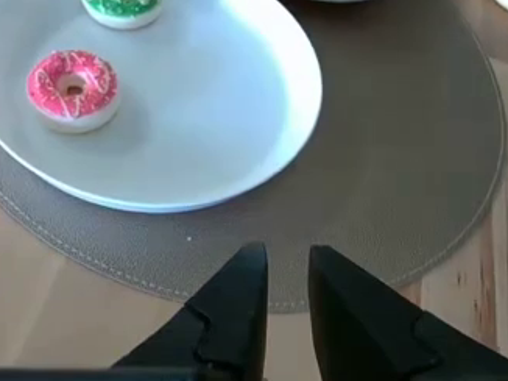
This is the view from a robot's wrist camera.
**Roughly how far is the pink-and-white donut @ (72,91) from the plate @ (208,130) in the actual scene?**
Roughly 3.1 in.

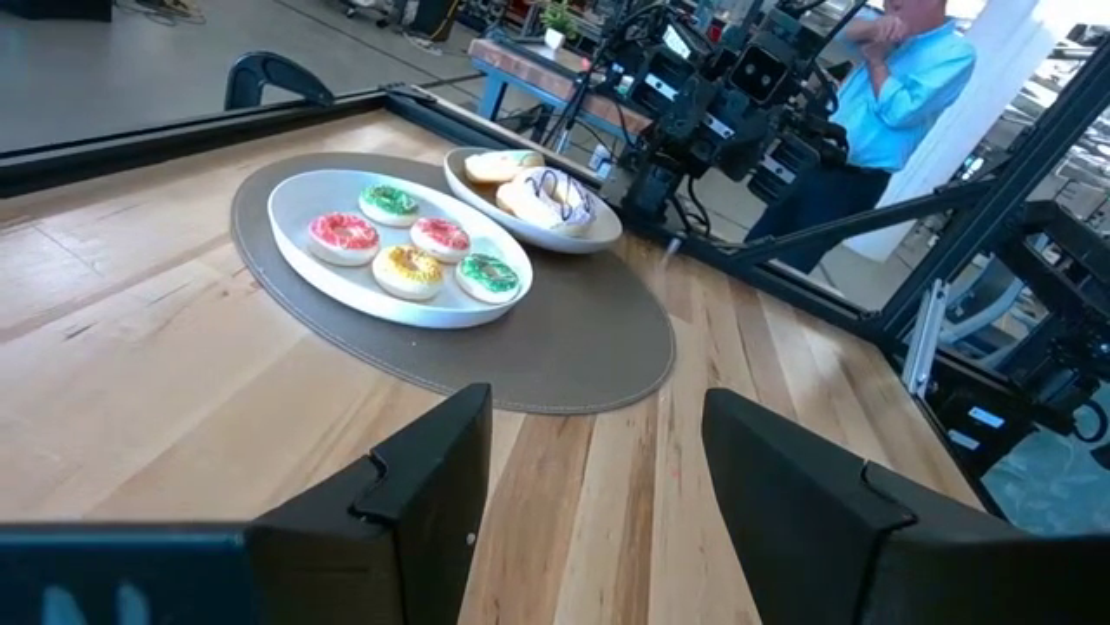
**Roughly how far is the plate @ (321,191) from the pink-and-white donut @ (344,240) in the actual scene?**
Roughly 3.2 in.

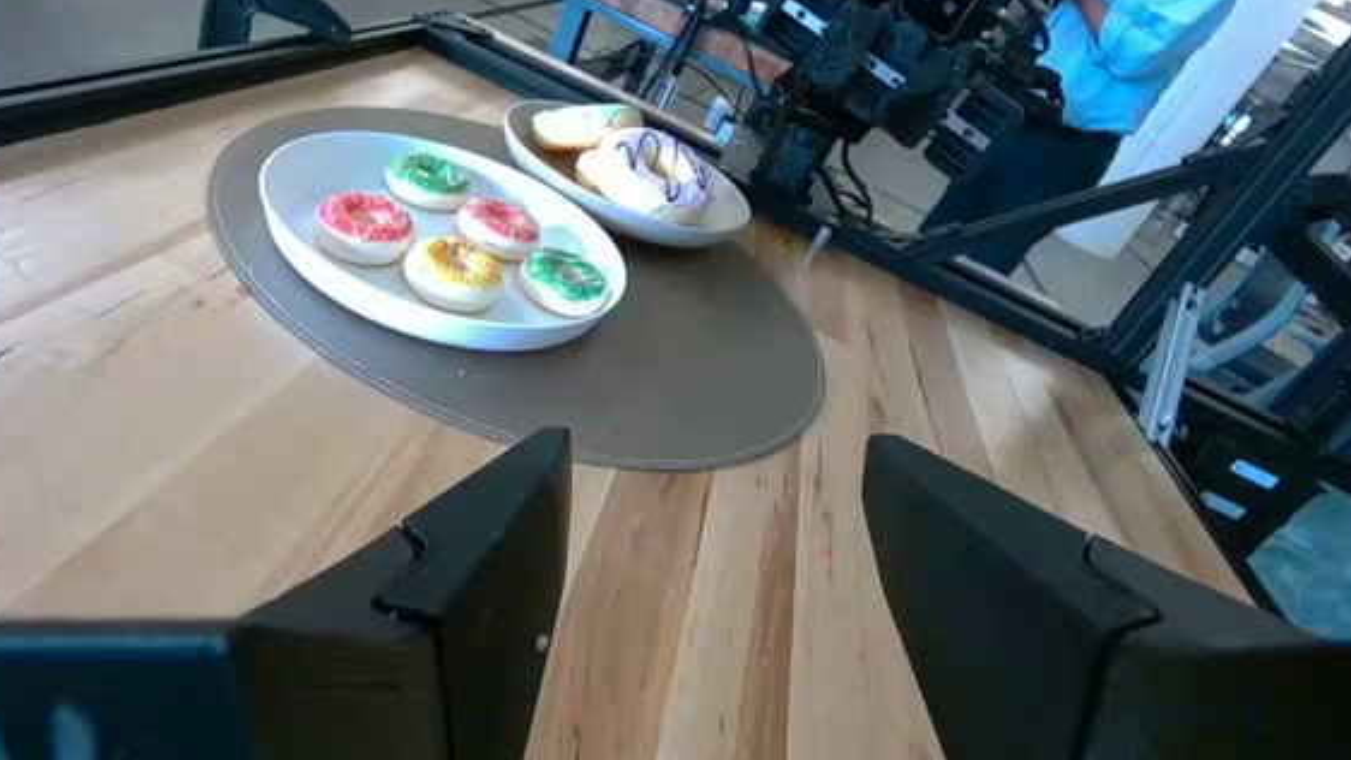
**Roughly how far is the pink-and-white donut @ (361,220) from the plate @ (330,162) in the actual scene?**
Roughly 2.9 in.

